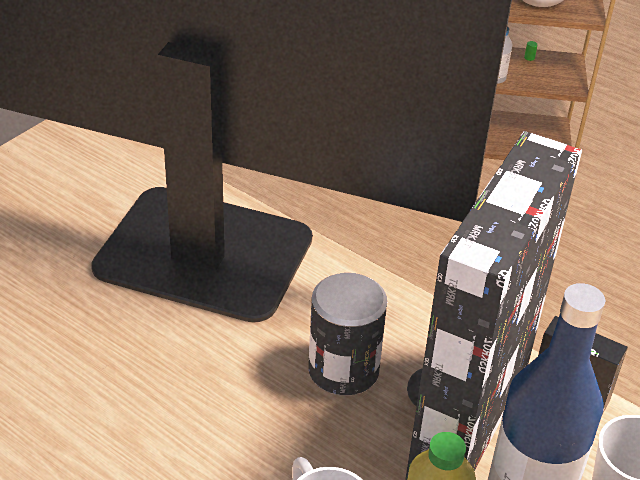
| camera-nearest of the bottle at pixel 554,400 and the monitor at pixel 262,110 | The bottle |
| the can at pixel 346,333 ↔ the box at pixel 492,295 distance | 23.6 cm |
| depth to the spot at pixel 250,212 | 131.8 cm |
